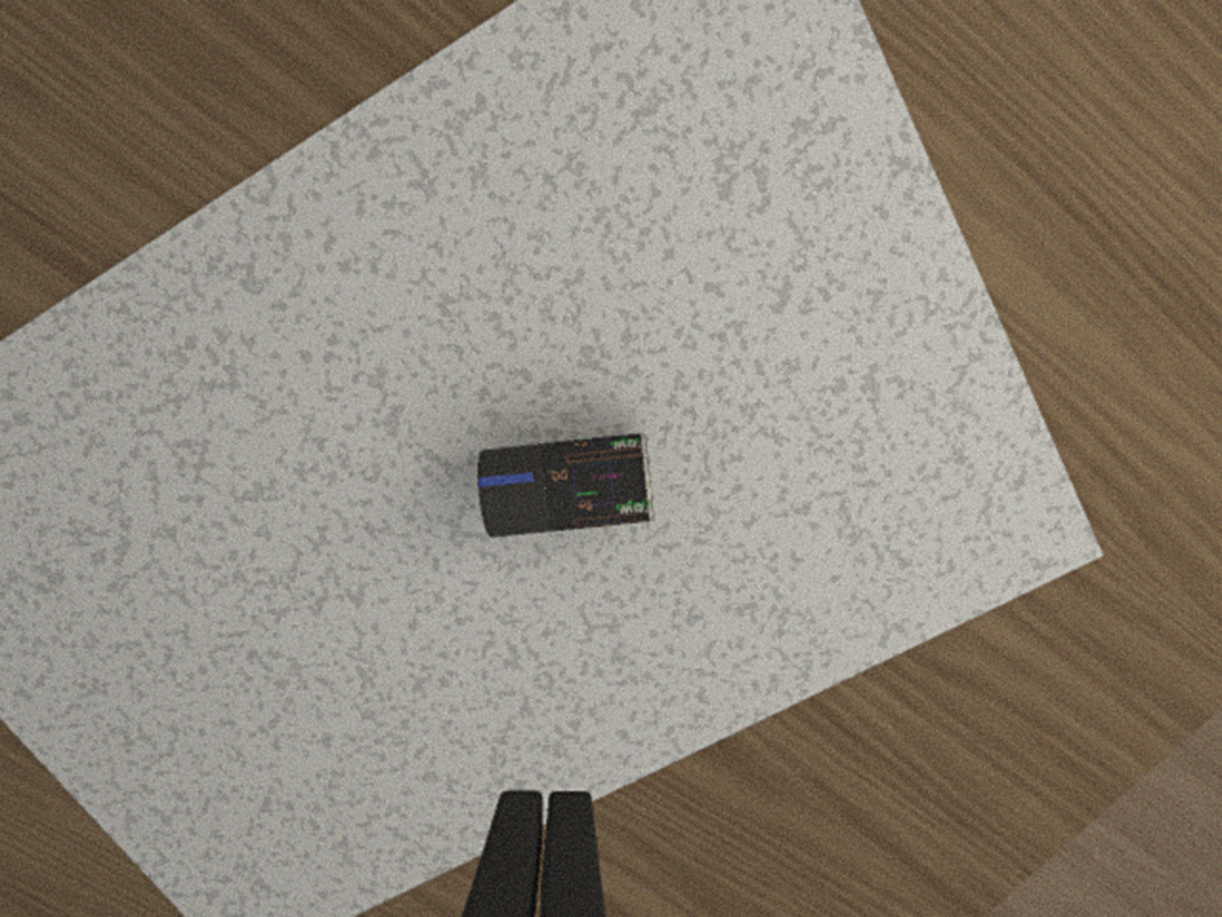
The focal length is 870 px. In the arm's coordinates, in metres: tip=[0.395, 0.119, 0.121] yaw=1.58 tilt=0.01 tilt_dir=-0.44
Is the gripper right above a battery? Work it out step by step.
Battery: pixel (566, 486)
Going straight down, the gripper lands at: (578, 501)
Gap right in the picture ≈ -0.004 m
Gap up in the picture ≈ 0.006 m
Picture right, in the arm's axes = (cos(yaw), sin(yaw)) = (cos(1.58), sin(1.58)) = (-0.009, 1.000)
Picture up, in the arm's axes = (-sin(yaw), cos(yaw)) = (-1.000, -0.009)
Move = gap right × picture right + gap up × picture up = -0.004 × (-0.009, 1.000) + 0.006 × (-1.000, -0.009) = (-0.006, -0.004) m
Goal = tip + move = (0.395, 0.119) + (-0.006, -0.004) = (0.389, 0.115) m
Length of the move = √((-0.006)² + (-0.004)²) = 0.007 m
Lined up (within 0.02 m)? 0.007 < 0.02, so yes
